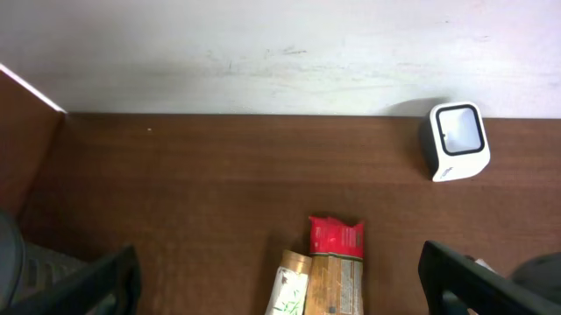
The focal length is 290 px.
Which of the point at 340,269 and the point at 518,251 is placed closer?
the point at 340,269

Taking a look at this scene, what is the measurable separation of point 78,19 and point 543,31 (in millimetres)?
666

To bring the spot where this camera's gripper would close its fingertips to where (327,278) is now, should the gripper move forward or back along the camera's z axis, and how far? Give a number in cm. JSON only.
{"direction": "forward", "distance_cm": 33.5}

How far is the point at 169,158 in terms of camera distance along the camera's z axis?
576 mm

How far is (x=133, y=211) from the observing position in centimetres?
53.0

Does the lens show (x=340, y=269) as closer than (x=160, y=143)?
Yes

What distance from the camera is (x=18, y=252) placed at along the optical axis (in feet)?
0.79

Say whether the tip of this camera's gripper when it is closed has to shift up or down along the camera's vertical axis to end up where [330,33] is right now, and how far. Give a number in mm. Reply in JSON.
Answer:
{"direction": "up", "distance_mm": 217}

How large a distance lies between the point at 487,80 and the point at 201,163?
54.3 centimetres

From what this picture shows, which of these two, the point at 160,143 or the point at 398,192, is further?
the point at 160,143

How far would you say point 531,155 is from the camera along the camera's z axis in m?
0.54

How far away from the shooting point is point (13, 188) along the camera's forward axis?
21.24 inches

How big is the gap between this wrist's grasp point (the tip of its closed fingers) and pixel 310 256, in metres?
0.41

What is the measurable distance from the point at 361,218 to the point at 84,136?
0.60 metres

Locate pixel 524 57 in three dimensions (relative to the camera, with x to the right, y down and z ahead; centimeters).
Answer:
(37.7, -15.7, 43.7)

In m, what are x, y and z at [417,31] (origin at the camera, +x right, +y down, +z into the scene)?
(0.196, -0.182, 0.406)

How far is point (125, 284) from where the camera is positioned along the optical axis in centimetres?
9.1

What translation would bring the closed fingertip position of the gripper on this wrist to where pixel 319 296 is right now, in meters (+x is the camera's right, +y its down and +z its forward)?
(0.058, 0.173, 0.328)

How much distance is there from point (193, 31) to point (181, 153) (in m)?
0.25

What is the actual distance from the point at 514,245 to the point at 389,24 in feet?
1.37

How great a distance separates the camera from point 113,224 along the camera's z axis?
1.707 feet

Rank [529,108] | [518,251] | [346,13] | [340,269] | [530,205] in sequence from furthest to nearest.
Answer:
[529,108] → [530,205] → [518,251] → [340,269] → [346,13]

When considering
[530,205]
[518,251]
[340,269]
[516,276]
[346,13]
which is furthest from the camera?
[530,205]

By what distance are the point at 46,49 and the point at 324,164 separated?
52.6 centimetres

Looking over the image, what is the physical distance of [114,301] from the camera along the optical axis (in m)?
0.09

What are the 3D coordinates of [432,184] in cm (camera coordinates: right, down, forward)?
(28.1, 4.9, 52.7)

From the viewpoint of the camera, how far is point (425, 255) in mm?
88
